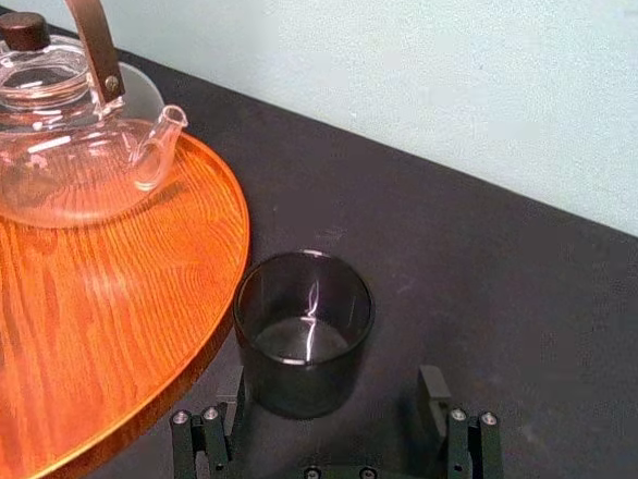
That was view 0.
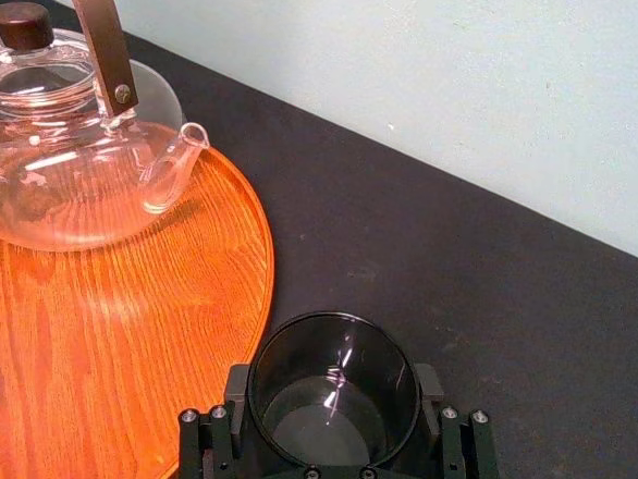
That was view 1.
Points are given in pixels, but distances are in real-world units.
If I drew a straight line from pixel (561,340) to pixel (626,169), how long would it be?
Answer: My estimate is 0.126 m.
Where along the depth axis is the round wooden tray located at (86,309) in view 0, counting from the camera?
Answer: Somewhere near 0.255 m.
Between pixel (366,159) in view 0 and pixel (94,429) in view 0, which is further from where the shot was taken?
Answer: The more distant is pixel (366,159) in view 0.
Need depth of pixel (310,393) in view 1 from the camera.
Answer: Roughly 0.199 m from the viewpoint.
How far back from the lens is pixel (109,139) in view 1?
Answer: Pixel (109,139) in view 1 sits about 0.230 m away.
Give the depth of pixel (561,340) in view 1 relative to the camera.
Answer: The camera is 0.250 m from pixel (561,340) in view 1.
